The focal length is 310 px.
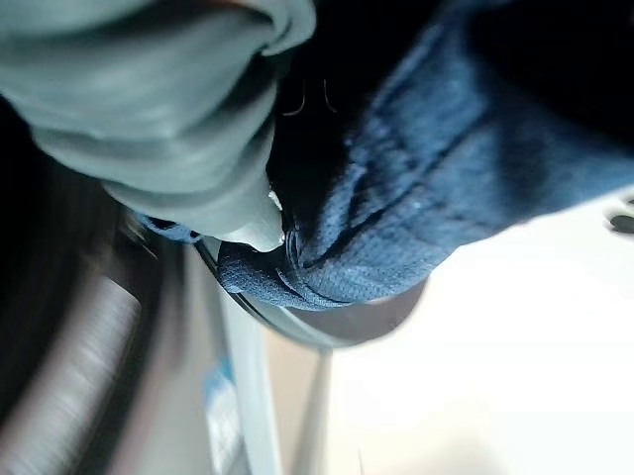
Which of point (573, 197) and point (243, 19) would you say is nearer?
point (243, 19)

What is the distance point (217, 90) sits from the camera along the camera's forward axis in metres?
0.059

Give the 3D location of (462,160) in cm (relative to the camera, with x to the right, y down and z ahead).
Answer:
(3.9, -2.3, 7.7)

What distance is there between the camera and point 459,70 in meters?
0.069

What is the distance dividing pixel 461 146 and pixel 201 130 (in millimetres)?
60

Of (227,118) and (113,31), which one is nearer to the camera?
(113,31)

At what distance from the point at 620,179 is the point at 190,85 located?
92 mm

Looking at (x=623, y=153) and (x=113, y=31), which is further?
(x=623, y=153)

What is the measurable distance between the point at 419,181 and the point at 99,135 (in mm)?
73

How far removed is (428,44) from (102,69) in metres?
0.062

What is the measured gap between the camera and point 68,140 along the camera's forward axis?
2.52 inches

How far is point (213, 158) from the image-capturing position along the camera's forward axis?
2.66 inches

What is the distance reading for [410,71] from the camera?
0.071 meters

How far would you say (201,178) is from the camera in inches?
2.79

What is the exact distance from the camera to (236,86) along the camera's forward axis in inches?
2.51

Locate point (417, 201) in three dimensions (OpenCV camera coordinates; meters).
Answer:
(0.031, -0.014, 0.083)

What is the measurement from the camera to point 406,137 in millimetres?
79

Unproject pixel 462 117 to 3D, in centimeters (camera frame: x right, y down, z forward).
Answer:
(3.7, -3.2, 7.3)

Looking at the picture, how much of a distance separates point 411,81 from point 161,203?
0.065 meters

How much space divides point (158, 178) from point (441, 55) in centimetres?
6.7

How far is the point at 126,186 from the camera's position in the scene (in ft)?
0.244
